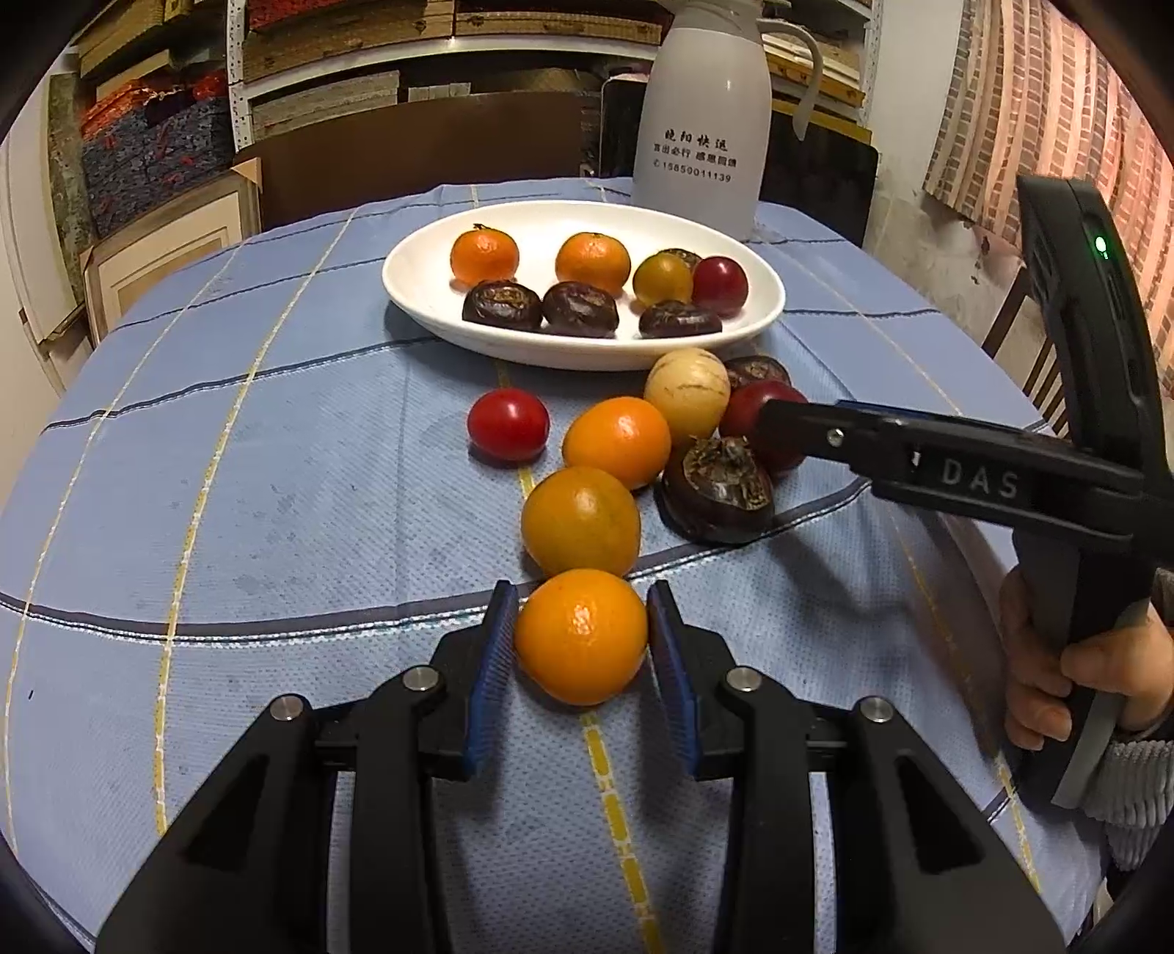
- Which has more distance from the camera: the small red tomato located at column 508, row 424 or the yellow tomato located at column 580, row 522?
= small red tomato
- Which is further off, the pale fruit or the white jug?
= white jug
- Is the breadth of the small red tomato located at column 508, row 424 smaller than 3 in?
= yes
- How far into the scene is the blue checked cloth, counting from the camera (inches)? Digits only.
= 6.7
